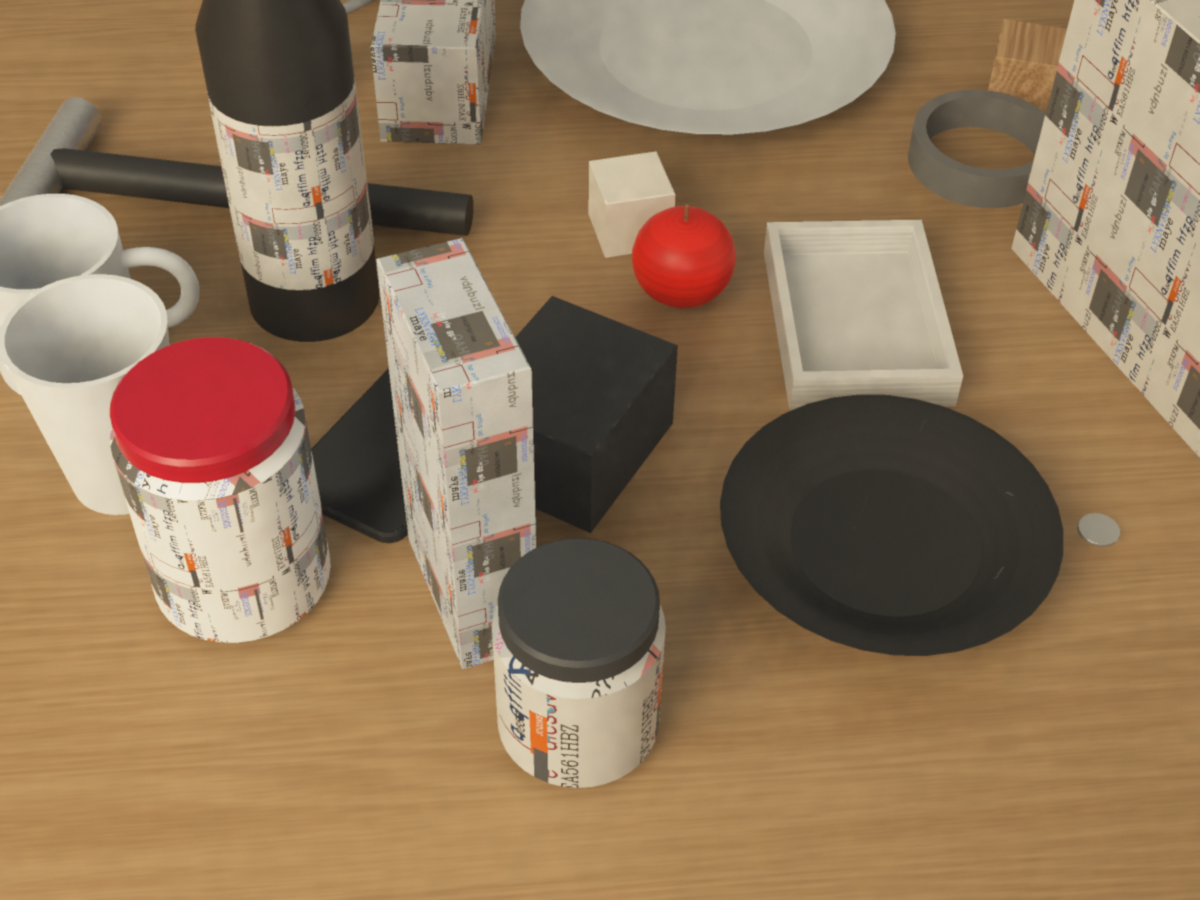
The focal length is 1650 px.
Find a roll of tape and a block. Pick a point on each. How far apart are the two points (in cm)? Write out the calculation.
Roll of tape: at (961, 175), depth ≈ 102.0 cm
Block: at (626, 198), depth ≈ 96.8 cm
Gap across the image ≈ 20.9 cm
Depth gap = 102.0 - 96.8 = 5.2 cm
Total distance = sqrt(gap across the image^2 + depth gap^2) = sqrt(20.9^2 + 5.2^2) = 21.5 cm
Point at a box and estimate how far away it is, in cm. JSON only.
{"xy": [459, 434], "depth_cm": 67.4}
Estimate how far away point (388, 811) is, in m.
0.739
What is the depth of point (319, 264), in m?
0.904
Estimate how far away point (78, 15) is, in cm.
116.6
